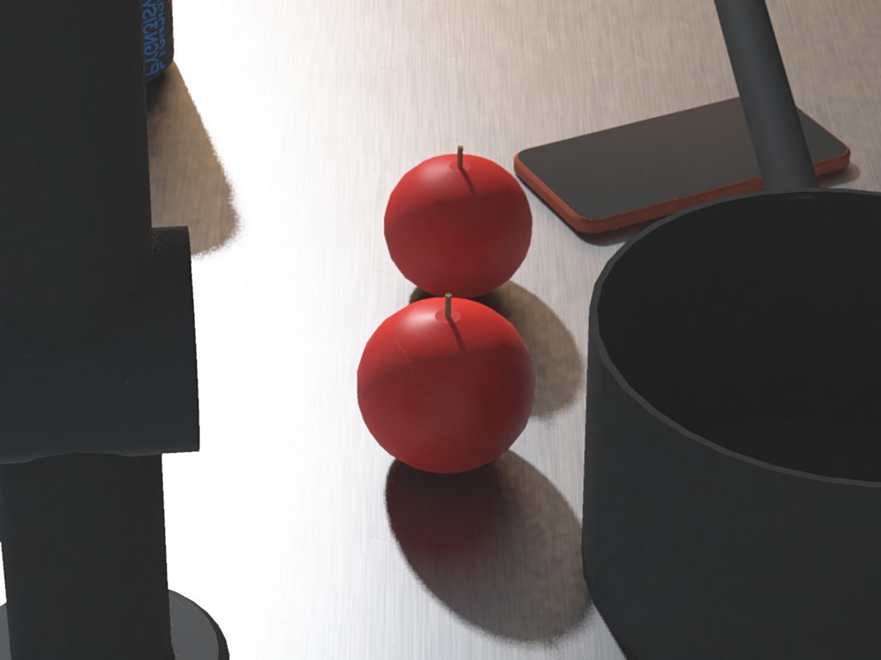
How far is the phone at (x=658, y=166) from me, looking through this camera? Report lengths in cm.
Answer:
128.0
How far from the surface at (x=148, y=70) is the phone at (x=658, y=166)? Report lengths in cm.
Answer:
27.1
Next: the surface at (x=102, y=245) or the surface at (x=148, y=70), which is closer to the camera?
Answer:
surface at (x=102, y=245)
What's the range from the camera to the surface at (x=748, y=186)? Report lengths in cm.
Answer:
127.1
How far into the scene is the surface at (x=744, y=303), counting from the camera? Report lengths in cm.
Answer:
107.8
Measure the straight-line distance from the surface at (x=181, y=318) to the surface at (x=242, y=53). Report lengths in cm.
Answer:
57.9
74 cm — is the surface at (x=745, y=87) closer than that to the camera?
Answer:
No.
